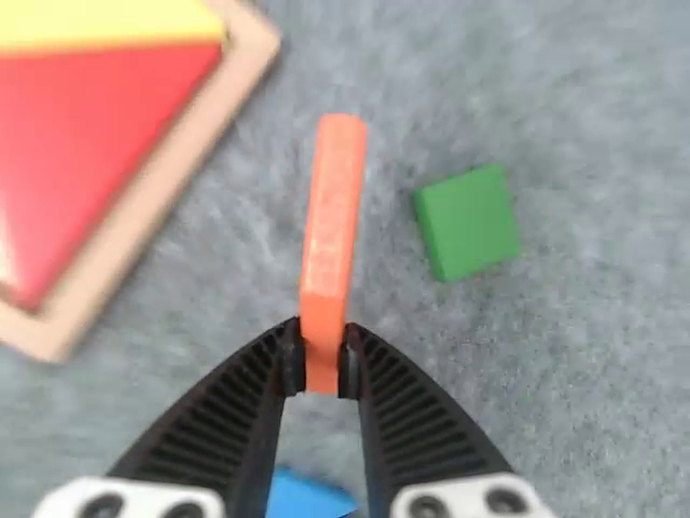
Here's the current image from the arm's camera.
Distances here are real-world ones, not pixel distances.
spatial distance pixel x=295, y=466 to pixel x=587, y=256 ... 14.6 centimeters
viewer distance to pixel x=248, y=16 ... 15.0 centimeters
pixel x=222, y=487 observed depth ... 7.8 centimeters
